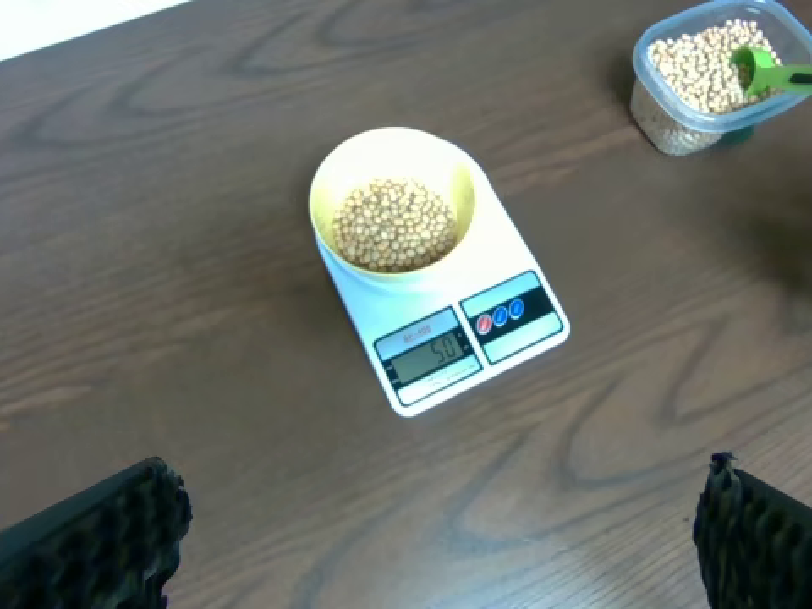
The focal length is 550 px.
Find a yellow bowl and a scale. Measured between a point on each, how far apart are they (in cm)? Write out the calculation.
Yellow bowl: at (388, 153), depth ~ 41.5 cm
Scale: at (460, 318), depth ~ 42.4 cm
Offset across the image ~ 13.7 cm
Depth offset = 42.4 - 41.5 = 0.9 cm
Total distance = sqrt(offset across the image**2 + depth offset**2) = sqrt(13.7**2 + 0.9**2) = 13.7 cm
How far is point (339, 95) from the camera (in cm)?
51.9
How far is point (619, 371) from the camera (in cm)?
43.6
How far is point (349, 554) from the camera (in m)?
0.38
